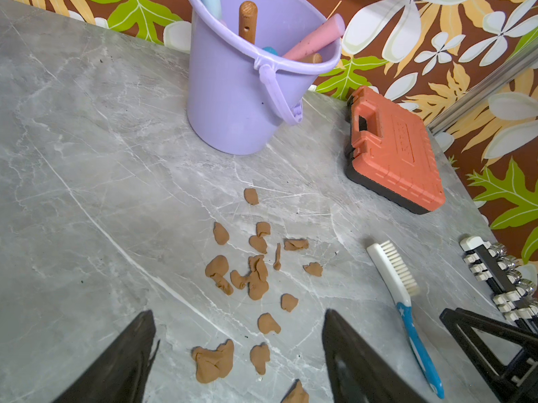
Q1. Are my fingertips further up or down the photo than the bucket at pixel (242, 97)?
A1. down

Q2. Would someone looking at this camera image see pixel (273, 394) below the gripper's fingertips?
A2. yes

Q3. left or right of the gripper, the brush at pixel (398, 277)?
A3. right

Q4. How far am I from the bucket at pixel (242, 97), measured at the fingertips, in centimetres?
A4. 24.7

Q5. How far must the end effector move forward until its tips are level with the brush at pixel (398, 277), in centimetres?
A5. 20.0

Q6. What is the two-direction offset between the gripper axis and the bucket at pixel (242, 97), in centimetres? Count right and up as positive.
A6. [0.6, 6.0]

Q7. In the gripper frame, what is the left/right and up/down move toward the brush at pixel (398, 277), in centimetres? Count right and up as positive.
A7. [24.7, -17.9]

